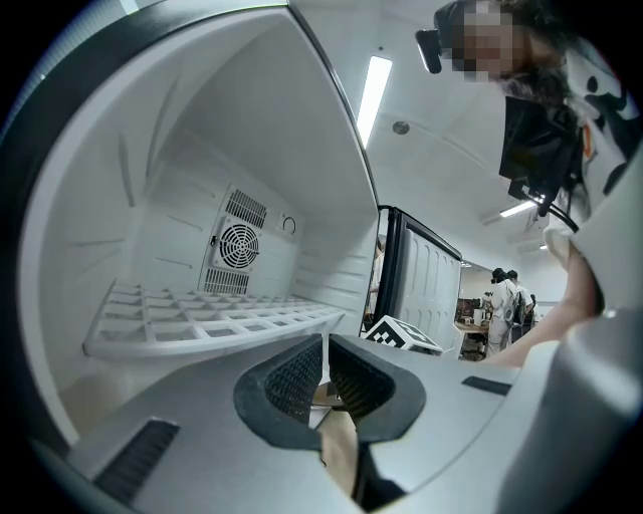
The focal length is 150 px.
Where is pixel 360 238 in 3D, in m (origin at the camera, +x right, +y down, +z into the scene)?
(0.086, -0.044, 0.334)

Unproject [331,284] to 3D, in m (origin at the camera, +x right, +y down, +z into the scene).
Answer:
(0.020, 0.061, 0.341)

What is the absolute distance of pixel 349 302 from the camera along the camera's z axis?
31.5 cm

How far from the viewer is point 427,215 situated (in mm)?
2606

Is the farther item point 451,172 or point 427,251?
point 451,172

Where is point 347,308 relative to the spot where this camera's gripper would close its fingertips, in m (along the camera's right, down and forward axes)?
(0.046, 0.056, 0.204)

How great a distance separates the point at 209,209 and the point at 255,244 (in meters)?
0.11

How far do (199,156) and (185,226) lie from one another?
0.10 meters

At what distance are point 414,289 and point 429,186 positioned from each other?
331.6 centimetres

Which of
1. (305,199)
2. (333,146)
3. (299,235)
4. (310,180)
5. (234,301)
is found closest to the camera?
(333,146)

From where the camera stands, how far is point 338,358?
91mm

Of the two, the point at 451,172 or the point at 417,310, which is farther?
the point at 451,172

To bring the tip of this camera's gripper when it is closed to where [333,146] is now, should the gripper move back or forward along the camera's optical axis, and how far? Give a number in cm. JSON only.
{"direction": "forward", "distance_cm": 5.4}

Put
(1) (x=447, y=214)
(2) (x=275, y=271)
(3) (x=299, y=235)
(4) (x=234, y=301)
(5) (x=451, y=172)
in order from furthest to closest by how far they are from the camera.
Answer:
(1) (x=447, y=214) → (5) (x=451, y=172) → (3) (x=299, y=235) → (2) (x=275, y=271) → (4) (x=234, y=301)

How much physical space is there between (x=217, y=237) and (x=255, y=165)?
5.13 inches

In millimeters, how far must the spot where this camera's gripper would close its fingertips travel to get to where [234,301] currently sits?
164

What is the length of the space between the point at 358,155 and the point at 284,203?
196 millimetres

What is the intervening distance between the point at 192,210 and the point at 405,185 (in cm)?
339.8

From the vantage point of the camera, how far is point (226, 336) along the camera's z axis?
92 mm

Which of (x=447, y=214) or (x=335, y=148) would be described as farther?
(x=447, y=214)

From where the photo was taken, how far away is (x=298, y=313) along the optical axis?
22.1 centimetres

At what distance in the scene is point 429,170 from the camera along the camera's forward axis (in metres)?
2.24

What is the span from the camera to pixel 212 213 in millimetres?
201

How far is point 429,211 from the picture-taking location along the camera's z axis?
259.4cm

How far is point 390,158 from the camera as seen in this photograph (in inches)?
89.71

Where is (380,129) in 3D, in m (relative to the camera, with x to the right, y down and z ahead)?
(0.875, -1.945, 1.788)

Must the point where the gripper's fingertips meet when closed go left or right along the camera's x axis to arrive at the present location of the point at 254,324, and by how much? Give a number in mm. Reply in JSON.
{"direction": "left", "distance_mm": 73}
